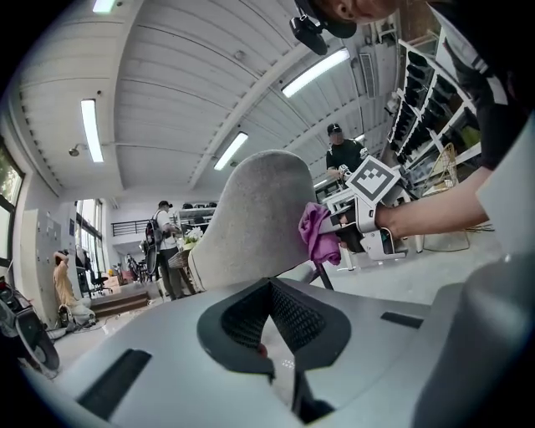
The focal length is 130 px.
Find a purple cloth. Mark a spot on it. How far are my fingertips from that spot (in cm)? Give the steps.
Where the fingertips would meet: at (276, 273), depth ≈ 11.0 cm
Purple cloth: at (323, 248), depth ≈ 24.0 cm
Forward = object depth - fingertip depth = 24.0 - 11.0 = 13.0 cm
Right of the fingertips ≈ 10.7 cm
Down from the fingertips ≈ 1.4 cm
Total distance = √(forward² + right² + down²) = √(13.0² + 10.7² + 1.4²) = 16.9 cm
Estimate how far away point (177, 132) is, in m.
1.872
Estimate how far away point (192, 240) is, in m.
0.816
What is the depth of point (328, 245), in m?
0.237
